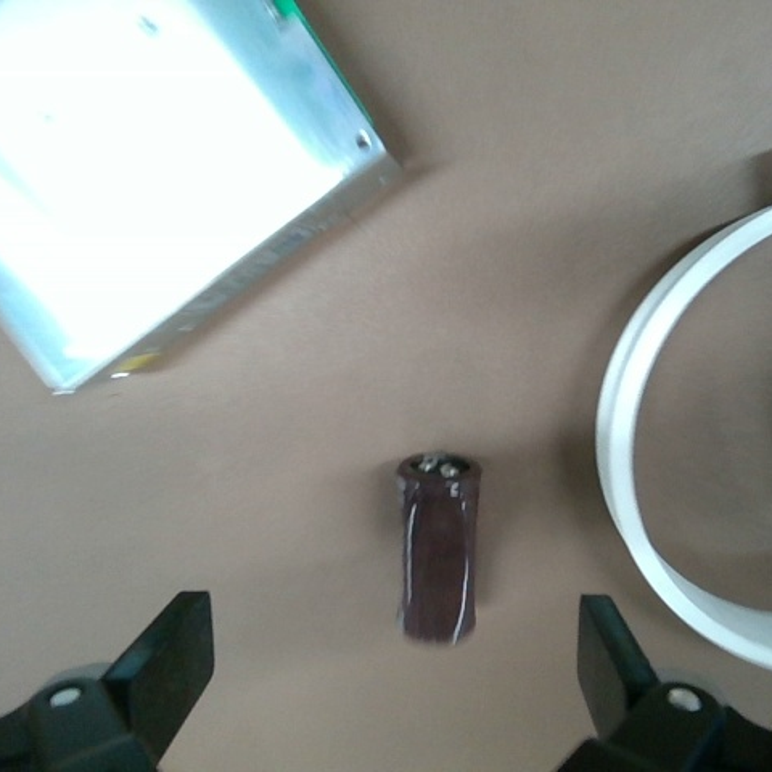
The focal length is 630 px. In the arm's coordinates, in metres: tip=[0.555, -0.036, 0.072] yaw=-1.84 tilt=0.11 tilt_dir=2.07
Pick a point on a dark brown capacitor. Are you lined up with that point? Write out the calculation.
Dark brown capacitor: at (441, 549)
Where the gripper would land: (416, 549)
Gap right in the picture ≈ 0.008 m
Gap up in the picture ≈ 0.000 m
Picture right, in the arm's axes = (cos(yaw), sin(yaw)) = (cos(-1.84), sin(-1.84)) = (-0.266, -0.964)
Picture up, in the arm's axes = (-sin(yaw), cos(yaw)) = (0.964, -0.266)
Move = gap right * picture right + gap up * picture up = 0.008 * (-0.266, -0.964) + 0.000 * (0.964, -0.266) = (-0.002, -0.008) m
Target = tip + move = (0.555, -0.036) + (-0.002, -0.008) = (0.553, -0.044) m
Distance to move = sqrt((-0.002)^2 + (-0.008)^2) = 0.008 m
Lined up (within 0.02 m)? 0.008 < 0.02, so yes
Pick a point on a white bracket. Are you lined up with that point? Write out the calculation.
White bracket: at (618, 438)
Where the gripper would land: (416, 549)
Gap right in the picture ≈ 0.067 m
Gap up in the picture ≈ 0.039 m
Picture right, in the arm's axes = (cos(yaw), sin(yaw)) = (cos(-1.84), sin(-1.84)) = (-0.266, -0.964)
Picture up, in the arm's axes = (-sin(yaw), cos(yaw)) = (0.964, -0.266)
Move = gap right * picture right + gap up * picture up = 0.067 * (-0.266, -0.964) + 0.039 * (0.964, -0.266) = (0.020, -0.075) m
Target = tip + move = (0.555, -0.036) + (0.020, -0.075) = (0.575, -0.111) m
Distance to move = sqrt(0.020^2 + (-0.075)^2) = 0.078 m
Lined up (within 0.02 m)? 0.078 >= 0.02, so no
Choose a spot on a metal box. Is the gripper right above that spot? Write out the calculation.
Metal box: at (126, 179)
Where the gripper would land: (416, 549)
Gap right in the picture ≈ -0.083 m
Gap up in the picture ≈ 0.122 m
Picture right, in the arm's axes = (cos(yaw), sin(yaw)) = (cos(-1.84), sin(-1.84)) = (-0.266, -0.964)
Picture up, in the arm's axes = (-sin(yaw), cos(yaw)) = (0.964, -0.266)
Move = gap right * picture right + gap up * picture up = -0.083 * (-0.266, -0.964) + 0.122 * (0.964, -0.266) = (0.140, 0.048) m
Target = tip + move = (0.555, -0.036) + (0.140, 0.048) = (0.695, 0.012) m
Distance to move = sqrt(0.140^2 + 0.048^2) = 0.148 m
Lined up (within 0.02 m)? 0.148 >= 0.02, so no
